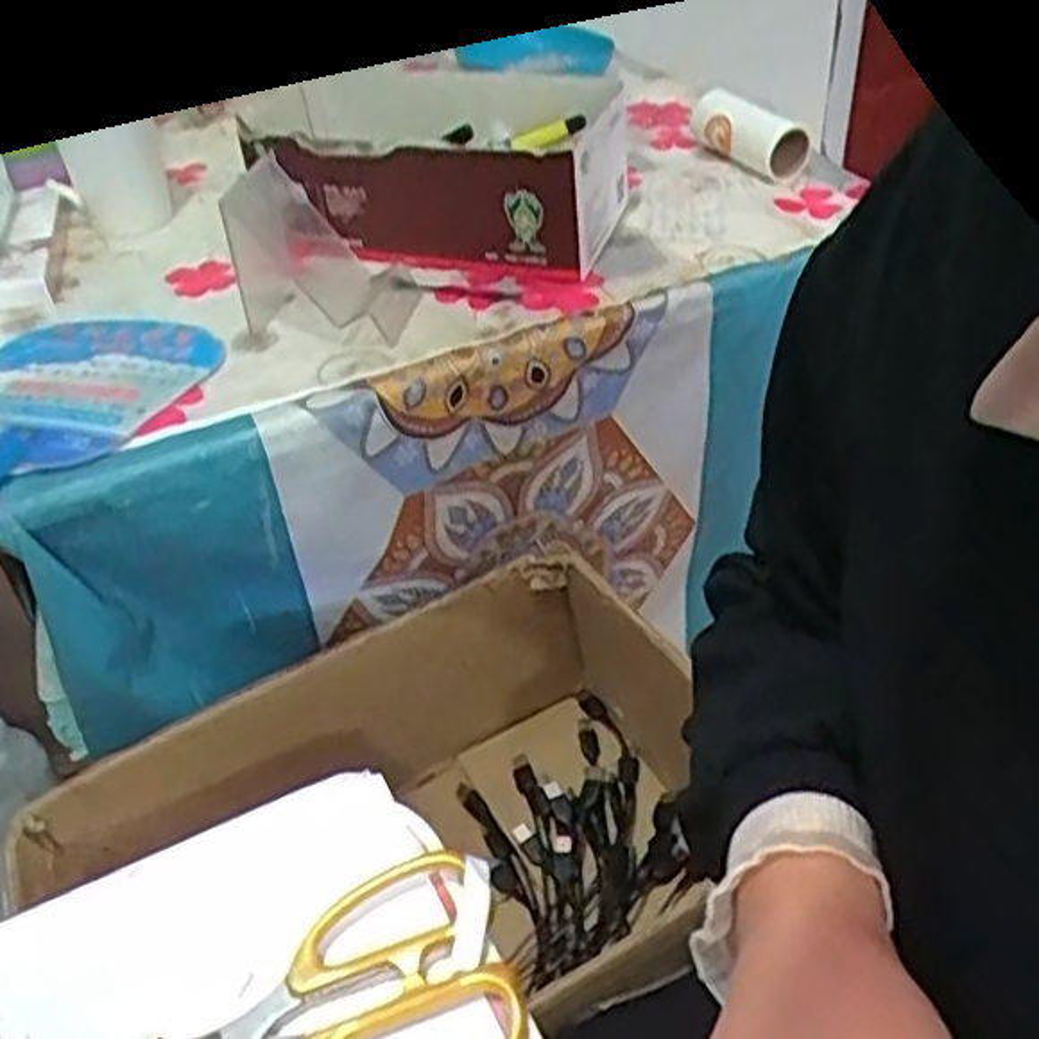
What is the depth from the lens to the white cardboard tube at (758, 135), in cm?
86.5
